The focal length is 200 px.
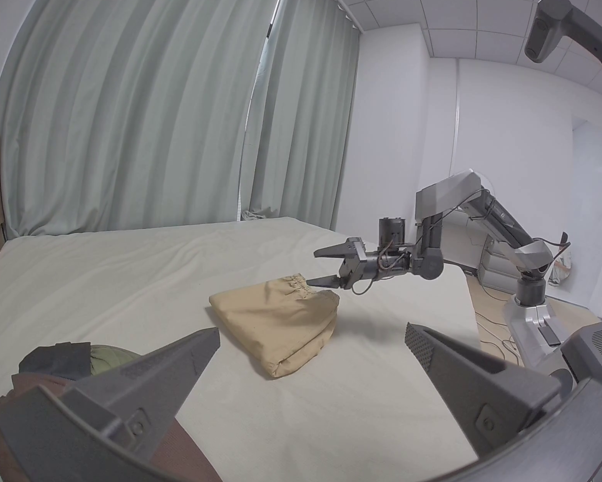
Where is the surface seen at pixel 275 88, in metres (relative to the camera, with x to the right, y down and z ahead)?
(-0.199, -1.141, 1.254)

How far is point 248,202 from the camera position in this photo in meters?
1.496

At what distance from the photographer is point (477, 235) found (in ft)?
6.536

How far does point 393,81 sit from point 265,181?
1.921m

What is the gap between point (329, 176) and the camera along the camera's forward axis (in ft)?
6.930

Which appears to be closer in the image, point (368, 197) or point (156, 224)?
point (156, 224)

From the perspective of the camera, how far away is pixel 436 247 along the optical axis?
0.362 metres

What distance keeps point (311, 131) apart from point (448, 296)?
68.60 inches

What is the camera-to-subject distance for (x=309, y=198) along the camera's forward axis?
196.5 cm

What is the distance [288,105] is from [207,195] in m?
0.947

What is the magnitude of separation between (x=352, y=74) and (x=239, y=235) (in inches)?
91.11

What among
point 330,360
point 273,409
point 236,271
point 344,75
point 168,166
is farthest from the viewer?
point 344,75

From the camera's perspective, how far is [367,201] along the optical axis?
85.58 inches

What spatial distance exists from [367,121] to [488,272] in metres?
2.259

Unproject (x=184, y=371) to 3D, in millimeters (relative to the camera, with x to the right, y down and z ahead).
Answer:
(-47, 53, 66)

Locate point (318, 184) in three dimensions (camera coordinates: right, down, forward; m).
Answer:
(0.177, -0.588, 2.018)

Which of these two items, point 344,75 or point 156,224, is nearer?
point 156,224

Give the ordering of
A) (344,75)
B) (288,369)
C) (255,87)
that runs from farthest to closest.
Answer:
(344,75)
(255,87)
(288,369)

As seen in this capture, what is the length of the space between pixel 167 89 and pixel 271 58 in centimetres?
81.7

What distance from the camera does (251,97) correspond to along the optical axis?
1190 millimetres

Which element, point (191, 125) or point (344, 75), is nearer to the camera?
point (191, 125)

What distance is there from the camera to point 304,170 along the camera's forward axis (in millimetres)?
1826

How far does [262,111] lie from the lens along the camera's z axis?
1265 millimetres
